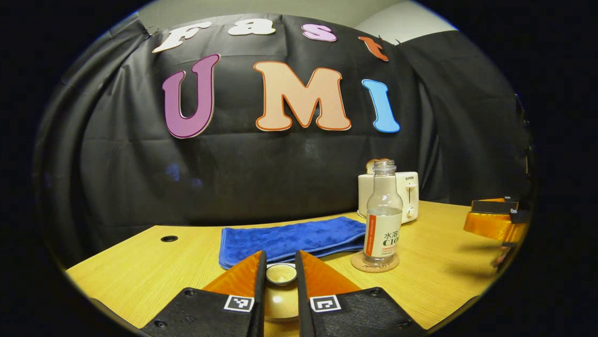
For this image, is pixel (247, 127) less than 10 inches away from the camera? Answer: No
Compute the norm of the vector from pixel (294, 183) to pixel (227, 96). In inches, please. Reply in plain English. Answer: Somewhere around 16.0 inches.
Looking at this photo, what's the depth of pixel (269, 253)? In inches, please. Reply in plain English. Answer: That's 10.9 inches.
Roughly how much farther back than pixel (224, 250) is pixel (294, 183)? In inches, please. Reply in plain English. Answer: The gap is 11.4 inches.
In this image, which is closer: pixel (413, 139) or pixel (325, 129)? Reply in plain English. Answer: Pixel (325, 129) is closer.
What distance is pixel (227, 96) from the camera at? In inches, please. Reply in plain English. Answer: 19.6 inches, roughly.
